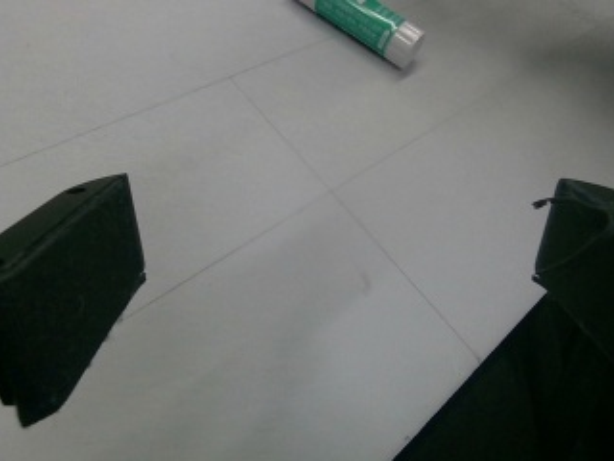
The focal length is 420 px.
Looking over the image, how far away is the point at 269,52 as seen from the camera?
0.842ft

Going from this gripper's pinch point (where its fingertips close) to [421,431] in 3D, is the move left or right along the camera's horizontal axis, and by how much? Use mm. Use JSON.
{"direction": "right", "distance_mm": 41}

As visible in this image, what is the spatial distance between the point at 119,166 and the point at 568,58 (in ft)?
1.09

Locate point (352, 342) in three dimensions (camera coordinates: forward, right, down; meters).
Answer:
(0.181, 0.020, 0.049)

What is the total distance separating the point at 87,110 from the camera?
211mm

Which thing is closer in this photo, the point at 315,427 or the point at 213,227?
the point at 315,427

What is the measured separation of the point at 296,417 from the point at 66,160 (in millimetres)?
156

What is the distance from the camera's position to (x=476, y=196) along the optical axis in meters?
0.23

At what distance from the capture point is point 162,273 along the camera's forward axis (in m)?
0.18

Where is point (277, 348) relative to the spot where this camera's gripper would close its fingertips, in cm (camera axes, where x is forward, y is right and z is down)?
(6.6, -1.8, 5.4)

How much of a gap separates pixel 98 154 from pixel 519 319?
0.722 ft

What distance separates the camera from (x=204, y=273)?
183mm

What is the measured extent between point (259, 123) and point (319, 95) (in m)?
0.04

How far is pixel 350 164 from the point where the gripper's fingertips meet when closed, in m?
0.12

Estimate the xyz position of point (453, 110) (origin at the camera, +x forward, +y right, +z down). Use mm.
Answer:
(264, 94, -77)

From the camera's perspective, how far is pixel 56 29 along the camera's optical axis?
232mm

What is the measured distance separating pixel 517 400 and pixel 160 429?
0.492 feet

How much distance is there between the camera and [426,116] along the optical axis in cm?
25.7

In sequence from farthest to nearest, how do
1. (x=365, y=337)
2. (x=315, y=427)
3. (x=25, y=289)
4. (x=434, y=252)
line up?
(x=434, y=252), (x=365, y=337), (x=315, y=427), (x=25, y=289)

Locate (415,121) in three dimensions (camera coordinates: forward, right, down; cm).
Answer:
(25.2, 6.6, -6.6)

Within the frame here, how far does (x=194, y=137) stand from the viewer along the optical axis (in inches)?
8.52

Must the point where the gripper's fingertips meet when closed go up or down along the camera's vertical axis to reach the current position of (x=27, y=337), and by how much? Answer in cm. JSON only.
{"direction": "down", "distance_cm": 2.0}

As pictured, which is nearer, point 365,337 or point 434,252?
point 365,337

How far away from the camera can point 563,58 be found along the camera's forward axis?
316 millimetres

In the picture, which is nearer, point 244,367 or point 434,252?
point 244,367

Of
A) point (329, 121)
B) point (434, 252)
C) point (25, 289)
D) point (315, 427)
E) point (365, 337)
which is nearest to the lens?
point (25, 289)

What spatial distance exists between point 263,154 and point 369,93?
0.08 meters
